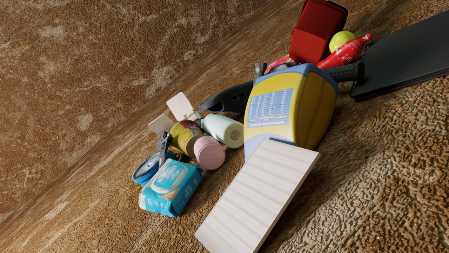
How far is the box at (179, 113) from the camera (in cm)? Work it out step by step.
Opposite edges: (153, 131), (189, 100)
True span parallel to the image plane ≈ 14.6 cm
Apparent span = √((189 − 153)² + (131 − 100)²) = 48 px
Focal length ≈ 320 px
Depth = focal length × true span / apparent span = 320 × 14.6 / 48 = 97.3 cm
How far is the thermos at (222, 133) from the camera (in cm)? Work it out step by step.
Opposite edges: (202, 121), (243, 138)
True span parallel to the image plane ≈ 11.8 cm
Apparent span = √((243 − 202)² + (138 − 121)²) = 44 px
Depth = focal length × true span / apparent span = 320 × 11.8 / 44 = 85.8 cm
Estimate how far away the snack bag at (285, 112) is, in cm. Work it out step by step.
Opposite edges: (305, 63), (305, 148)
True span parallel to the image plane ≈ 16.5 cm
Apparent span = 148 − 63 = 85 px
Depth = focal length × true span / apparent span = 320 × 16.5 / 85 = 62.1 cm
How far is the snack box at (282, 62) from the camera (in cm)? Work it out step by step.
Opposite edges: (263, 73), (297, 63)
True span parallel to the image plane ≈ 11.7 cm
Apparent span = √((297 − 263)² + (73 − 63)²) = 35 px
Depth = focal length × true span / apparent span = 320 × 11.7 / 35 = 107.0 cm
